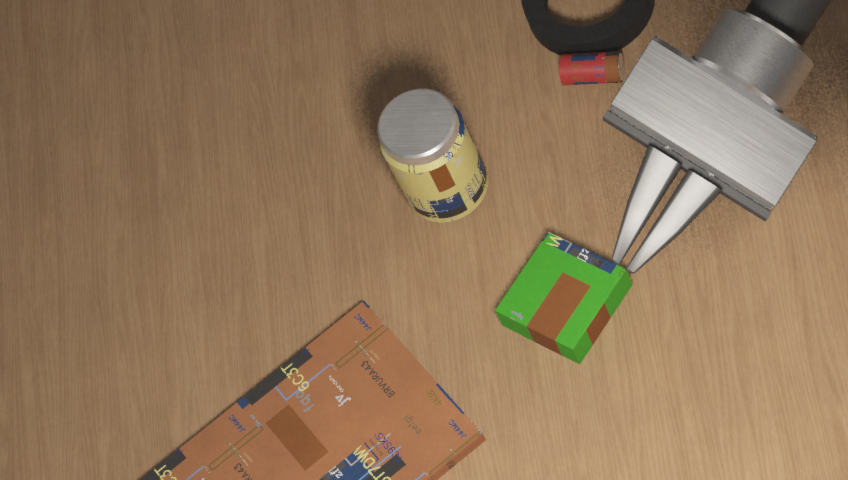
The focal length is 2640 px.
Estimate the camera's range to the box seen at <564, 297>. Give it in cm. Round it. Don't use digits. two hundred eight centimetres
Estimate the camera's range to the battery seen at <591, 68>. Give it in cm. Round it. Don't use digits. two hundred eighteen centimetres
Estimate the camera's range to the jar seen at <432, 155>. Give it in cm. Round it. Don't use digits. two hundred nine centimetres
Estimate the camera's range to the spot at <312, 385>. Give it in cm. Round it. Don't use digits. two hundred twelve centimetres
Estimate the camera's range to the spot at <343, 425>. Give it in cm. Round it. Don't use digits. two hundred nine centimetres
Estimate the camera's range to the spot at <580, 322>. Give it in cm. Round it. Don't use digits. two hundred seven centimetres
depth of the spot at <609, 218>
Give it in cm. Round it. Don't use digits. two hundred fourteen centimetres
